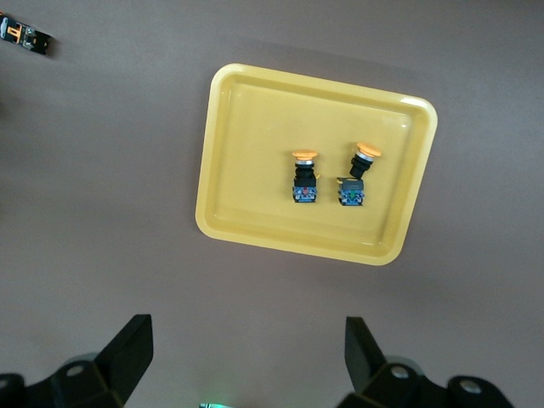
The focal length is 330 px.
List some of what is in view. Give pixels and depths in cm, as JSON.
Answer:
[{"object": "yellow tray", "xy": [247, 153], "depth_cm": 51.8}]

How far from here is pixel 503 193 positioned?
0.525 metres

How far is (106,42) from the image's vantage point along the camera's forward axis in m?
0.480

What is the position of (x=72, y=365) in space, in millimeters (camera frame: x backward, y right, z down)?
(-105, -65, 52)

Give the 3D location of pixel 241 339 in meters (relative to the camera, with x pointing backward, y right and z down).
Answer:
(-0.601, -0.059, 0.246)

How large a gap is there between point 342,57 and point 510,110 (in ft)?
0.883

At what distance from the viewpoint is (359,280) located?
1.860 feet

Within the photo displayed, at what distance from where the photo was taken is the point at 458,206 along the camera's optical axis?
20.91 inches

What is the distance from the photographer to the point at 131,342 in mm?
127

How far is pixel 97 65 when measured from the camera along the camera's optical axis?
48.8cm

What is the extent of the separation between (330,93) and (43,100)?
0.437 metres

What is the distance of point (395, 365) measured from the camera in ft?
0.352

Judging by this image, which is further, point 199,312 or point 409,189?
point 199,312

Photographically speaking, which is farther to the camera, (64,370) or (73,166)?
(73,166)

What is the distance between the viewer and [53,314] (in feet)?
1.957

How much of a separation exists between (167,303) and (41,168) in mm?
306

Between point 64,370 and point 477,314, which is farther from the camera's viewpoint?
point 477,314

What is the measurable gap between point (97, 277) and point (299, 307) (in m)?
0.361
